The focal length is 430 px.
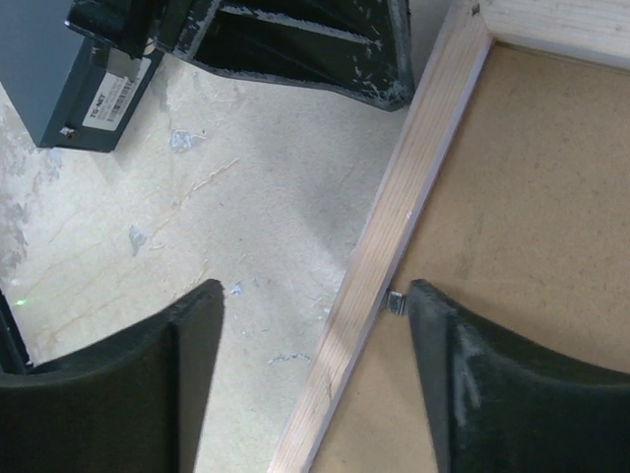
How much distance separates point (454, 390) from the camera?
97mm

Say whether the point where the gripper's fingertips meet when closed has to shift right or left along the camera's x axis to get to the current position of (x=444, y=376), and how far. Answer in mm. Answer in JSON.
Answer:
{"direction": "right", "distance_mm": 32}

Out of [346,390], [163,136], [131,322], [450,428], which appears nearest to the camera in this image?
[450,428]

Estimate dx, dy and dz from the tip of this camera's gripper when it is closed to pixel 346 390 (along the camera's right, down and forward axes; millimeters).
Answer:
(12, 45, 23)

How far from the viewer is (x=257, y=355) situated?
21.1cm

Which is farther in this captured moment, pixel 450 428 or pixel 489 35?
pixel 489 35

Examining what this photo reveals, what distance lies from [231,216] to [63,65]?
111 mm

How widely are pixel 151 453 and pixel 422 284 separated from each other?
8.9 cm

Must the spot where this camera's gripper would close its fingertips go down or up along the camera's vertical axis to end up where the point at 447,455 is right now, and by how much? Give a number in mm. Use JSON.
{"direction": "down", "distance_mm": 36}

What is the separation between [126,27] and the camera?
95 mm

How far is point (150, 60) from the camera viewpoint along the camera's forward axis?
0.23 meters

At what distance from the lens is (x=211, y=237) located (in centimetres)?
22.4

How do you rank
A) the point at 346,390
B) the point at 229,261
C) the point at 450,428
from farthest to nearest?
the point at 229,261, the point at 346,390, the point at 450,428

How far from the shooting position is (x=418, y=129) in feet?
0.46

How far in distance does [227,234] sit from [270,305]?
0.142 ft

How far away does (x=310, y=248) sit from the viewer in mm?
191

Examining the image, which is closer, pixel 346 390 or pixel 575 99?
pixel 575 99

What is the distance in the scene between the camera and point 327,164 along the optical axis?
0.18 meters

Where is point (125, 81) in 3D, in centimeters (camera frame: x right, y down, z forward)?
(-10.3, -8.4, 23.3)

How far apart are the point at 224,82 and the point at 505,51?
13.2 centimetres

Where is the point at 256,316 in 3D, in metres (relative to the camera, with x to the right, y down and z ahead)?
(-0.029, 0.040, 0.210)

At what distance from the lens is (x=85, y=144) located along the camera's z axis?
0.25m

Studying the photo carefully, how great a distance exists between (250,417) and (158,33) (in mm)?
180

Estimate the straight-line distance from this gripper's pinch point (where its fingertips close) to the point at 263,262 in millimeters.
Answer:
62

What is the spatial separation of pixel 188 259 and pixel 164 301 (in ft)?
0.11

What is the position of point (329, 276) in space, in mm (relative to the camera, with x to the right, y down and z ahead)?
(6, 17, 187)
